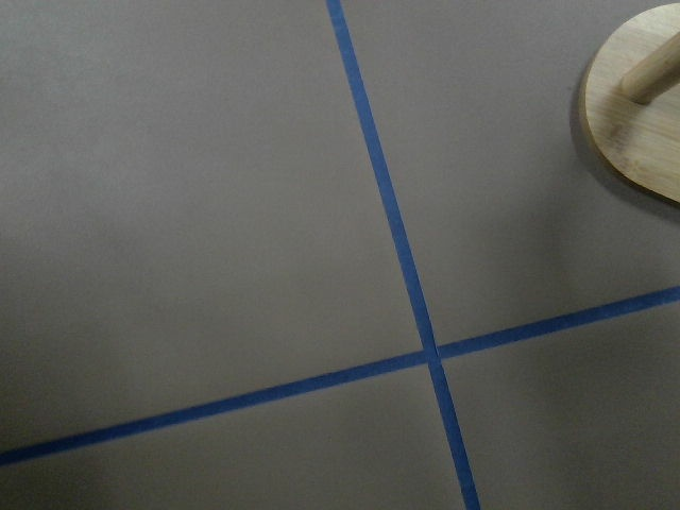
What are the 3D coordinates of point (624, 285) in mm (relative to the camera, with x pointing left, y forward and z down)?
(-192, 335, 19)

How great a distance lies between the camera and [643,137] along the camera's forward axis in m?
0.328

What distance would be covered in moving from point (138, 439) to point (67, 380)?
6.8 cm

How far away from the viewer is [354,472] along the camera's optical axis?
1.132ft

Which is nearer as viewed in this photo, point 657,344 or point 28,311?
point 657,344

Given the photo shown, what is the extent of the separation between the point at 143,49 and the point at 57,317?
0.207 meters

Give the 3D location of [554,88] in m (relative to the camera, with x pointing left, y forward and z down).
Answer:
(-0.148, 0.342, -0.117)

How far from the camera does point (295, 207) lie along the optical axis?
0.353 meters

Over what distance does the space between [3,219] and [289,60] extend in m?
0.243

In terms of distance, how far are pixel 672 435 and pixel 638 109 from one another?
21.9 centimetres

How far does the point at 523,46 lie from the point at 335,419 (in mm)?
292

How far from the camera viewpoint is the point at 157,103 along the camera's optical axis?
0.362 meters

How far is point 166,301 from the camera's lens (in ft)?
1.173

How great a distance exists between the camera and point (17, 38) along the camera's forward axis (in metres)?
0.371

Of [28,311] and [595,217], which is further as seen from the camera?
[28,311]

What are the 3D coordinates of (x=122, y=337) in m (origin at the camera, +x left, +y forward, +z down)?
(0.158, 0.359, 0.058)

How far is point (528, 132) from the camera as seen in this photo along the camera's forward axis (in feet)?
1.122

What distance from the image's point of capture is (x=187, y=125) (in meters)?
0.360

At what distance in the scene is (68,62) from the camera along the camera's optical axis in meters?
0.367

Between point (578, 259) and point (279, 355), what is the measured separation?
0.711 ft
